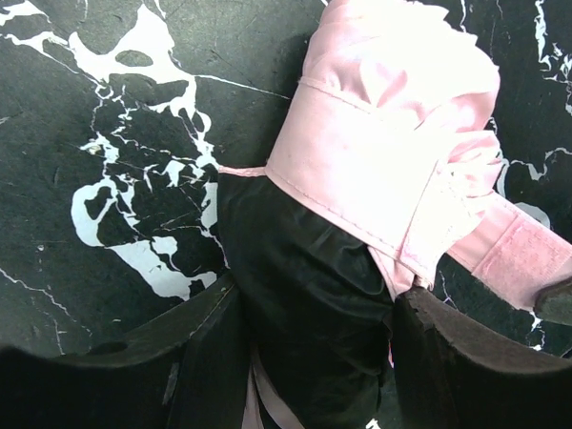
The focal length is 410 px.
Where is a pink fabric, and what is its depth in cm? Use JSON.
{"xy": [385, 156], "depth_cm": 10.5}
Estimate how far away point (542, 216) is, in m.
0.205
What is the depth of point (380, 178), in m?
0.104
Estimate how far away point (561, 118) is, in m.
0.192
